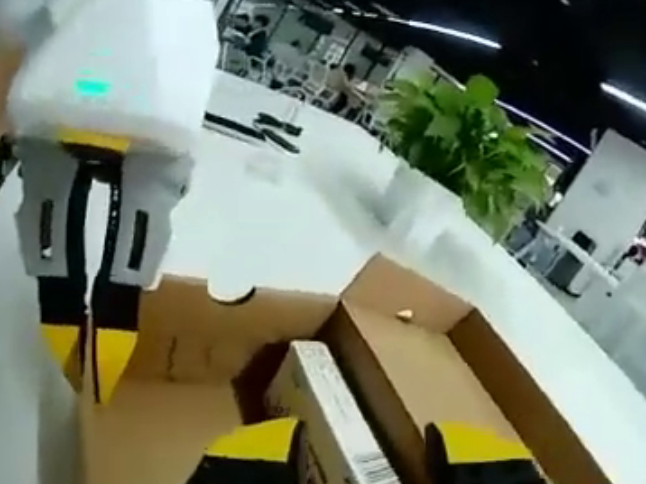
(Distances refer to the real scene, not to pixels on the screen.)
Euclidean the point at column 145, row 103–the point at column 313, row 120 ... 1.35 m
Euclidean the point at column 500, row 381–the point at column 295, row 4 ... 5.75 m
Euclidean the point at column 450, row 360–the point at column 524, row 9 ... 3.99 m
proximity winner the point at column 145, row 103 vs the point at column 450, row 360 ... the point at column 145, row 103
